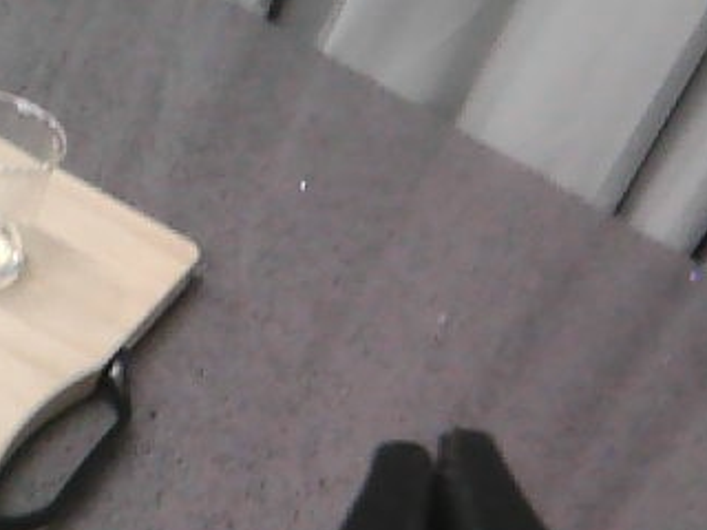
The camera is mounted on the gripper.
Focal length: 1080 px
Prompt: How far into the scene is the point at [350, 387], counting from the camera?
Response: 501 mm

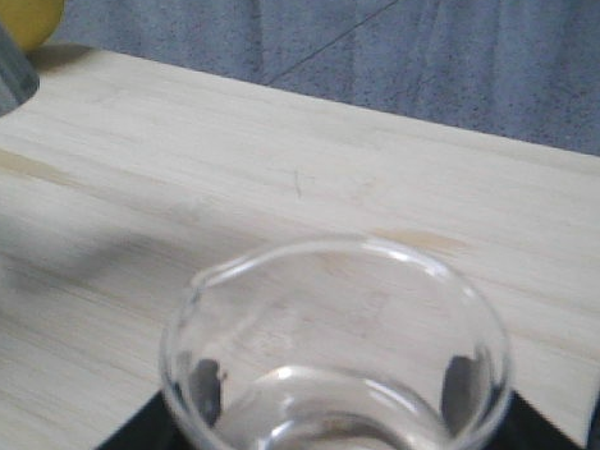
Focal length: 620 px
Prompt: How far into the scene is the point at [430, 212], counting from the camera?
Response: 217 mm

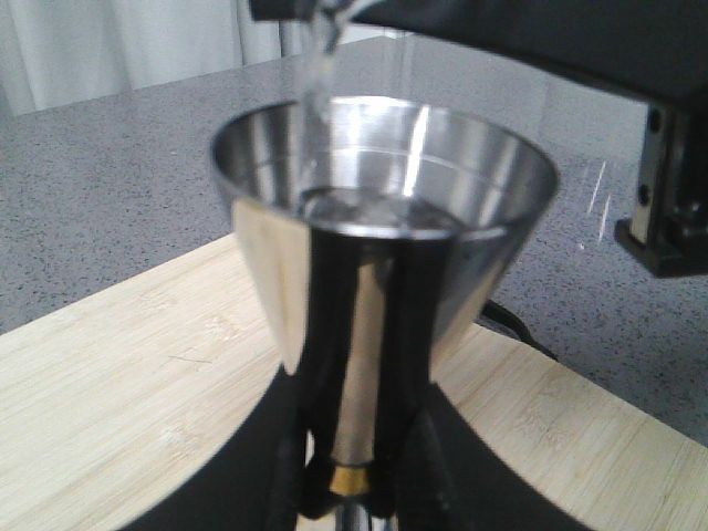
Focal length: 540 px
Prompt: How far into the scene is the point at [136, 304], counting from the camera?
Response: 284 mm

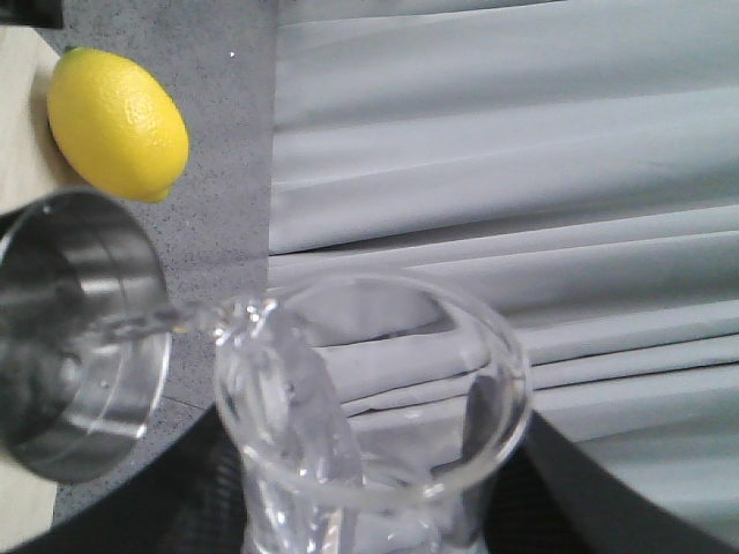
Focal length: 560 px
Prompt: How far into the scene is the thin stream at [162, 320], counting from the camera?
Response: 116 mm

